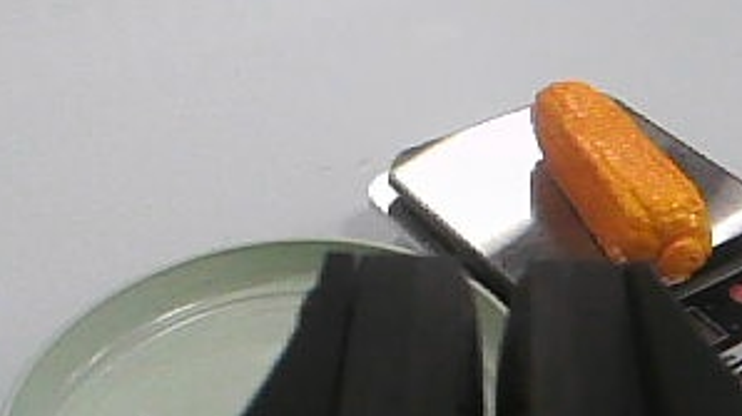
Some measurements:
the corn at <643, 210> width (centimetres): 4.3
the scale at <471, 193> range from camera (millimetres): 554
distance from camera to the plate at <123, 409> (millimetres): 469
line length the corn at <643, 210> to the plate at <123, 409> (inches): 8.5
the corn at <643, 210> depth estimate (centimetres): 48.5
